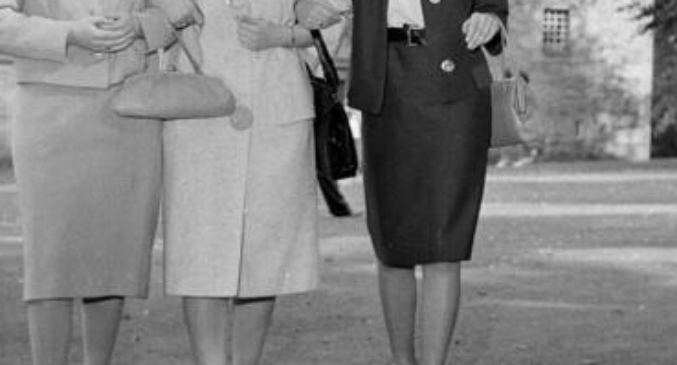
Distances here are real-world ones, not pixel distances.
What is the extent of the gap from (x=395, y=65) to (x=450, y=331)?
935 mm

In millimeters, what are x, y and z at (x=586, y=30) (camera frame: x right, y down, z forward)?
(6681, -4105, 47136)

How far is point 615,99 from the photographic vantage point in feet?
154

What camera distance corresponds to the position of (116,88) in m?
5.54

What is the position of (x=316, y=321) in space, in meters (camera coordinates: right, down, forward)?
(-0.11, 0.72, 9.07)

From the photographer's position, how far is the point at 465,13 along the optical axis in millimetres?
6061

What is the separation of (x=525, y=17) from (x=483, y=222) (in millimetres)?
30440

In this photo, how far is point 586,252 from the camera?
12.9 metres

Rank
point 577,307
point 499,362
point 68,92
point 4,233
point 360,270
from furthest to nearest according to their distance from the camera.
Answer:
1. point 4,233
2. point 360,270
3. point 577,307
4. point 499,362
5. point 68,92

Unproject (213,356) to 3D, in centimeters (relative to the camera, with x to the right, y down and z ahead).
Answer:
(-41, 57, 575)

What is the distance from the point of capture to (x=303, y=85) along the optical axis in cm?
584

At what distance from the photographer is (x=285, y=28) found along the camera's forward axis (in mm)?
5695

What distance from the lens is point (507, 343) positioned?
8.14 m

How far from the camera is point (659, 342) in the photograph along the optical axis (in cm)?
806

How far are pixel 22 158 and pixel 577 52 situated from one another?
139 feet

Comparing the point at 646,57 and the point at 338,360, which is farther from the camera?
the point at 646,57

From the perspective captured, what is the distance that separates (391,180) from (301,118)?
1.45ft

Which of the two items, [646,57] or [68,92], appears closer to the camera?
[68,92]

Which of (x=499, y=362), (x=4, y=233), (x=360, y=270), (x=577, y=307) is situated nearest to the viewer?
(x=499, y=362)

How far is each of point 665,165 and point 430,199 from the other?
2784cm

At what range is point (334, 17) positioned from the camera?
581 cm

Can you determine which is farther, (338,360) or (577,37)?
(577,37)

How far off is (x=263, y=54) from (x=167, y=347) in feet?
8.99
